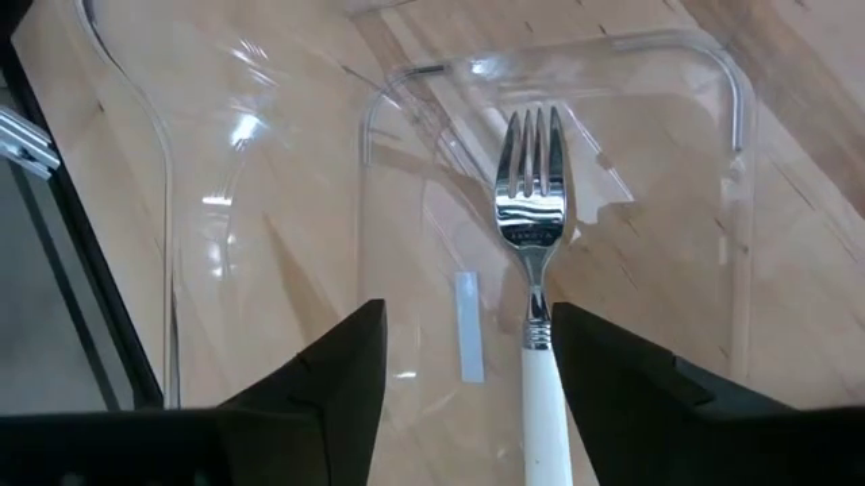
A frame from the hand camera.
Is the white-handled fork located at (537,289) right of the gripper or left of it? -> Right!
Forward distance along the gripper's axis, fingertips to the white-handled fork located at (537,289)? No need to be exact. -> Estimated 5 cm.
